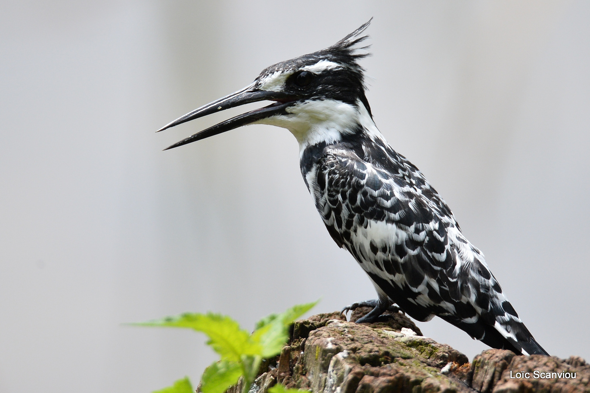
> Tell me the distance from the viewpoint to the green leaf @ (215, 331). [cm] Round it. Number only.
27
